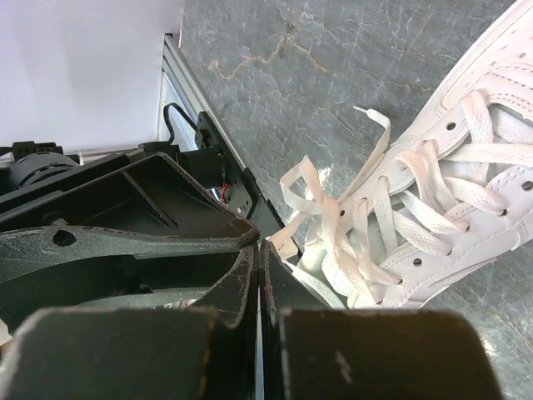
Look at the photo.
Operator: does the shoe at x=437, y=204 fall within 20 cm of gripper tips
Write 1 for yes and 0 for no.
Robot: 1
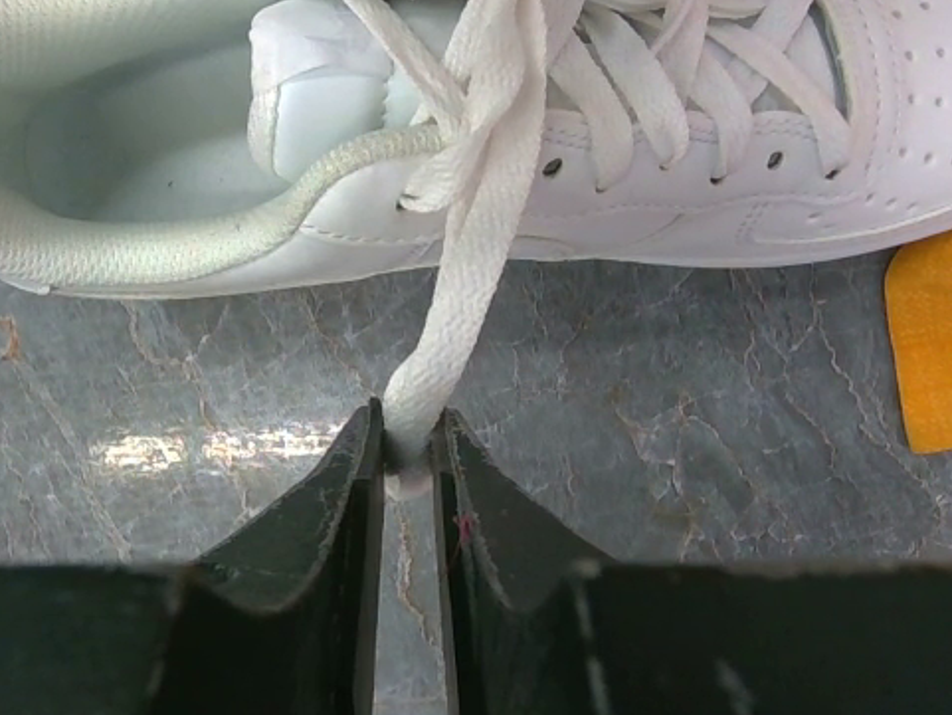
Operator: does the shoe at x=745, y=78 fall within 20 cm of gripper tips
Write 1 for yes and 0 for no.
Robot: 1
